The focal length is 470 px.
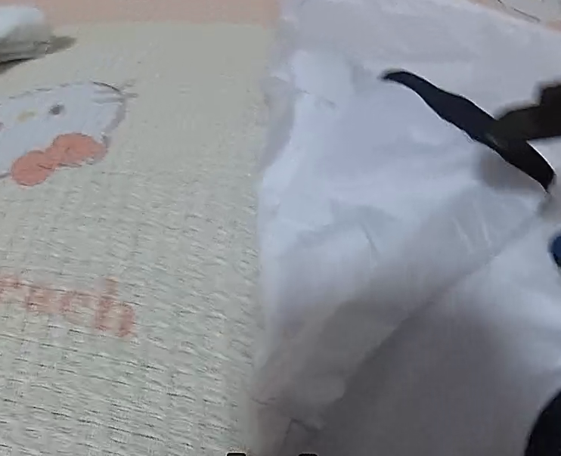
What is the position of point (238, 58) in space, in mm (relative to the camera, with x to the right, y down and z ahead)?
(-26, -114, 297)

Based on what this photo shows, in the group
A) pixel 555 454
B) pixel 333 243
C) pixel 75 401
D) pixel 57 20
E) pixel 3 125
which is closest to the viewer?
pixel 555 454

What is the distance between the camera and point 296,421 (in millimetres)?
123

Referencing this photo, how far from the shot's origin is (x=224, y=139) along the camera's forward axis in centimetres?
22.9

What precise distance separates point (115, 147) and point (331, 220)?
0.393ft

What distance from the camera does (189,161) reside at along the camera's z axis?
8.48 inches

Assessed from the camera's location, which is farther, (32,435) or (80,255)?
(80,255)

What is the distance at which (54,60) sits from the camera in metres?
0.300

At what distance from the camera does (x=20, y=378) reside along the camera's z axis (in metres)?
0.135

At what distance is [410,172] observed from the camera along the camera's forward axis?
180 mm

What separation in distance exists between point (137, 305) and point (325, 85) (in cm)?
13.7

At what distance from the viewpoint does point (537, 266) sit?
17.1 cm

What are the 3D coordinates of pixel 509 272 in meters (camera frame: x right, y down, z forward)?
(0.089, 0.013, 0.166)

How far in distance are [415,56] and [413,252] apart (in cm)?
21.6

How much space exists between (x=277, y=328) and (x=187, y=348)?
0.030 metres

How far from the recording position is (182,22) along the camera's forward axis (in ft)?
1.135

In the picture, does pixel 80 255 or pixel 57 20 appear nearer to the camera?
pixel 80 255

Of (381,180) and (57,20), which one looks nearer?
(381,180)

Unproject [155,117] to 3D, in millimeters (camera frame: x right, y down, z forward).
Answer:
(-66, -62, 242)

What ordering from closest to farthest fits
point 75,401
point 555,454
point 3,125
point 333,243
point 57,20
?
point 555,454
point 75,401
point 333,243
point 3,125
point 57,20

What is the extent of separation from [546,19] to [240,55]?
0.409 meters

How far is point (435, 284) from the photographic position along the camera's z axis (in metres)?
0.155

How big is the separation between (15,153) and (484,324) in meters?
0.234
